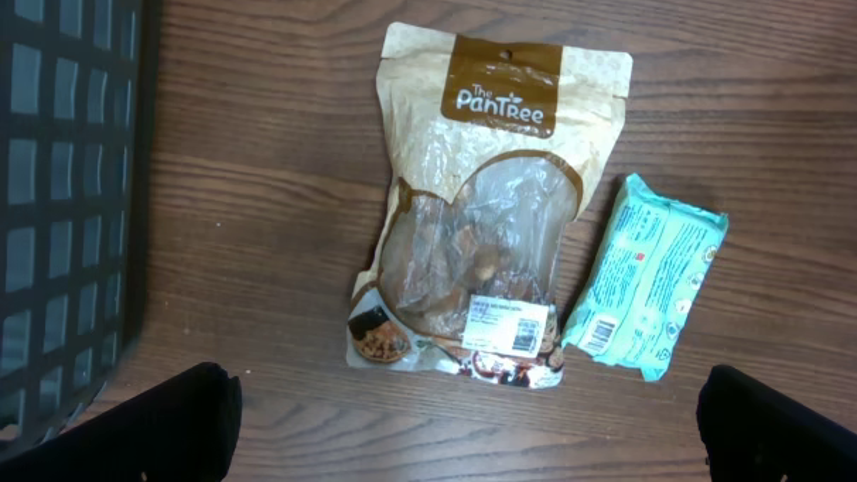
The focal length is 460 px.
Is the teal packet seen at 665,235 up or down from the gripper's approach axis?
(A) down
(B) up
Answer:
A
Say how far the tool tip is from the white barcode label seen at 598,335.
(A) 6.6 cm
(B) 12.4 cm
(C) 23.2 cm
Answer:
C
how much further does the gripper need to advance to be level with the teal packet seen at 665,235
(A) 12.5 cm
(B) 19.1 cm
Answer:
B
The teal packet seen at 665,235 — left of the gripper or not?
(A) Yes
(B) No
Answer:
B
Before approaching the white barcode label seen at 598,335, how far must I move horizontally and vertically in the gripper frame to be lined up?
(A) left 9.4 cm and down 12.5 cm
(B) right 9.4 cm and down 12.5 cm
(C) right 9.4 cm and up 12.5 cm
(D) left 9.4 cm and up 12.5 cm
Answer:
B
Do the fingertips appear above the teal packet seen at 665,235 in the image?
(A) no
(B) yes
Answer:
A
